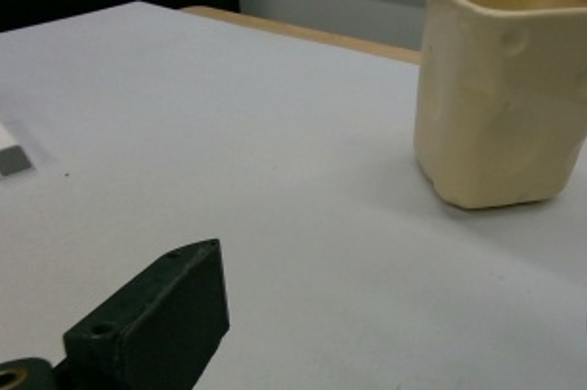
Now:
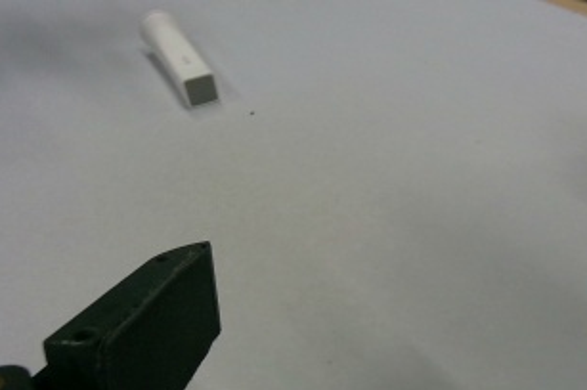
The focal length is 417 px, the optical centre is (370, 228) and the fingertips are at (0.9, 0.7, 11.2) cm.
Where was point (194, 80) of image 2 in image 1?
out of view
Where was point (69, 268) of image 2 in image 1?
out of view
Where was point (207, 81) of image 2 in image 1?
[15, 152]
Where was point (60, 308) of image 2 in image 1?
out of view
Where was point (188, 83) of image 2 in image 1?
out of view
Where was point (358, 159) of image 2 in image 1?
[164, 198]
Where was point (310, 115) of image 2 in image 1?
[123, 168]
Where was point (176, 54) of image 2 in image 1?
out of view
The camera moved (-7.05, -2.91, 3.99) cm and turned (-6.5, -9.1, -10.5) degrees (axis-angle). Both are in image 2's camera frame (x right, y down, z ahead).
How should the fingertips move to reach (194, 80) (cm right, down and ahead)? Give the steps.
In image 1: out of view, so can't triangulate
Depth by eye ≈ 24.0 cm
Right of the camera = (x − centre x) × depth ÷ focal length = (194 − 370) × 24.0 ÷ 417 = -10.1 cm
Down from the camera = (y − centre y) × depth ÷ focal length = (80 − 228) × 24.0 ÷ 417 = -8.5 cm
Offset = (right, down, depth) − fingertips = (-10.1, -8.5, 24.0) − (0.9, 0.7, 11.2) = (-11.0, -9.2, 12.8) cm
Is that point where the fingertips would close? no
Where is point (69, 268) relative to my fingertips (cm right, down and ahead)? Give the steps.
In image 1: out of view, so can't triangulate
Depth by eye ≈ 17.2 cm
Right of the camera = (x − centre x) × depth ÷ focal length = (69 − 370) × 17.2 ÷ 417 = -12.4 cm
Down from the camera = (y − centre y) × depth ÷ focal length = (268 − 228) × 17.2 ÷ 417 = 1.6 cm
Offset = (right, down, depth) − fingertips = (-12.4, 1.6, 17.2) − (0.9, 0.7, 11.2) = (-13.3, 0.9, 6.0) cm
Is that point where the fingertips would close? no
